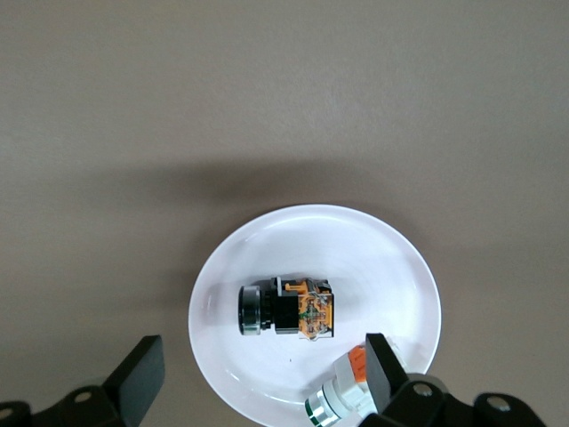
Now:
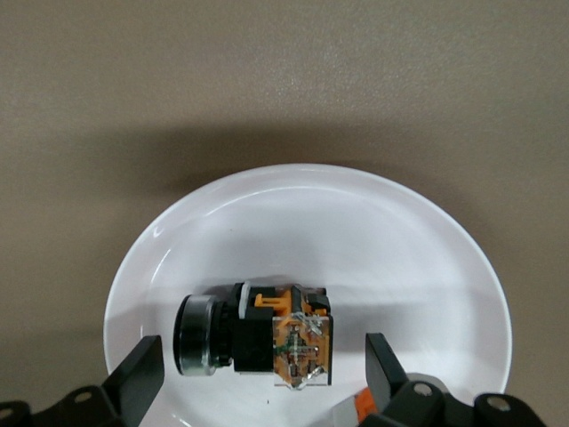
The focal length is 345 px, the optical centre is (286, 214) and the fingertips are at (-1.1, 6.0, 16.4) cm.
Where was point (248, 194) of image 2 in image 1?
[278, 222]
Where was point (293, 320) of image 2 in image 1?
[310, 296]
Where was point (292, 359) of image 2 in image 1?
[309, 321]
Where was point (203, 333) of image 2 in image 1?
[255, 307]
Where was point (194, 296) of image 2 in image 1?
[247, 286]
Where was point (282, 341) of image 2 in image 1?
[303, 309]
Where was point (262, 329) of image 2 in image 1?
[292, 302]
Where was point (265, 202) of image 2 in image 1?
[289, 227]
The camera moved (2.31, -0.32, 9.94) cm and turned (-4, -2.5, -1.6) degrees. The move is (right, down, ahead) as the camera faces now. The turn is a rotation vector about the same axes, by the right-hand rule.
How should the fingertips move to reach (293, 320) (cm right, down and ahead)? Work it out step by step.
Match in image 1: (310, 296)
Lens distortion: small
Corrected for the turn = (310, 296) rotated by (4, 2.5, 1.6) degrees = (323, 272)
Disparity in y = 272 − 320 = -48 px
Pixels from centre = 272 − 214 = 58 px
Depth = (focal length × move down − pixels from centre × move ahead) ÷ disparity = (345 × (-0.32) − 58 × 9.94) ÷ (-48) = (-110.4 − 576.52) ÷ (-48) = -686.92 ÷ (-48) = 14.3 cm
Right of the camera = (x − centre x) × depth ÷ focal length = (293 − 286) × 14.3 ÷ 345 = 0.3 cm
Down from the camera = (y − centre y) × depth ÷ focal length = (320 − 214) × 14.3 ÷ 345 = 4.4 cm
From the fingertips = (right, down, depth) − fingertips = (0.3, 4.4, 14.3) − (-1.1, 6.0, 16.4) = (1.4, -1.6, -2.1) cm
If I closed now, would that point be between the fingertips? maybe
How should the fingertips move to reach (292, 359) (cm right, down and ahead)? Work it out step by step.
Match in image 1: (309, 321)
Lens distortion: small
Corrected for the turn = (309, 321) rotated by (4, 2.5, 1.6) degrees = (321, 296)
Disparity in y = 296 − 359 = -63 px
Pixels from centre = 296 − 214 = 82 px
Depth = (focal length × move down − pixels from centre × move ahead) ÷ disparity = (345 × (-0.32) − 82 × 9.94) ÷ (-63) = (-110.4 − 815.08) ÷ (-63) = -925.48 ÷ (-63) = 14.7 cm
Right of the camera = (x − centre x) × depth ÷ focal length = (292 − 286) × 14.7 ÷ 345 = 0.3 cm
Down from the camera = (y − centre y) × depth ÷ focal length = (359 − 214) × 14.7 ÷ 345 = 6.2 cm
From the fingertips = (right, down, depth) − fingertips = (0.3, 6.2, 14.7) − (-1.1, 6.0, 16.4) = (1.4, 0.2, -1.7) cm
If I closed now, would that point be between the fingertips? yes
